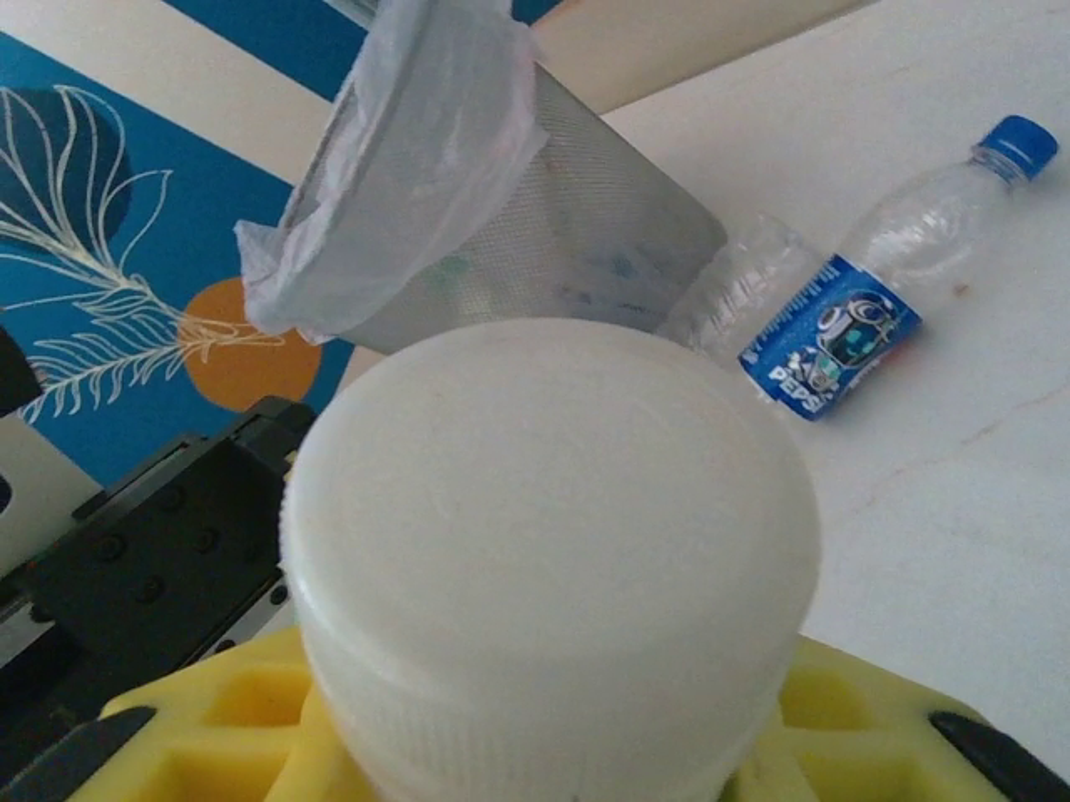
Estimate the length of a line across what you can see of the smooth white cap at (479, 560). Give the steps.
True span ≈ 4.3 cm
Opposite edges: (283, 560), (818, 560)
Span in pixels = 818 - 283 = 535 px
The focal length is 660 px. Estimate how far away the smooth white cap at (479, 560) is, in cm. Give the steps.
Distance from the camera = focal length · true span / span in pixels = 660 · 4.3 / 535 = 5.3 cm
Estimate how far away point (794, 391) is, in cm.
34.9
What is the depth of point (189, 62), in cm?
68.7
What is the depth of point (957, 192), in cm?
31.8
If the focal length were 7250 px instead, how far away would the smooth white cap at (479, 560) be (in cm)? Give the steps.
Distance from the camera = focal length · true span / span in pixels = 7250 · 4.3 / 535 = 58.3 cm
